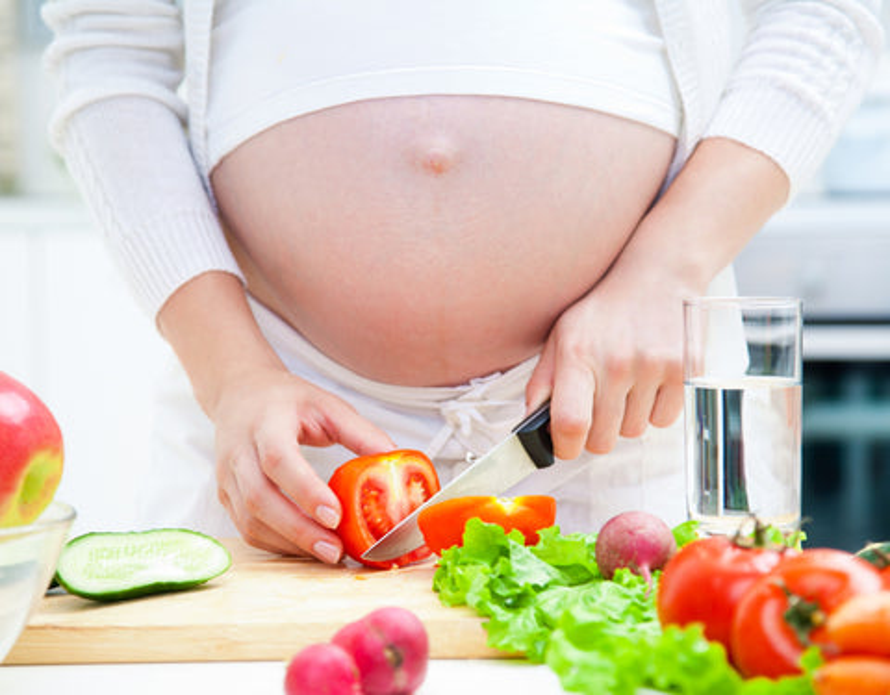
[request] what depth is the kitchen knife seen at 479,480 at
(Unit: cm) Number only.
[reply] 111.7
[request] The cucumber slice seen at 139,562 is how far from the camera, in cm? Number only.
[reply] 103.7
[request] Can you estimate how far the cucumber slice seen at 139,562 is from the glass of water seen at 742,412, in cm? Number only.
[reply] 38.4
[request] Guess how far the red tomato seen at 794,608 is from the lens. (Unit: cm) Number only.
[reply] 77.2
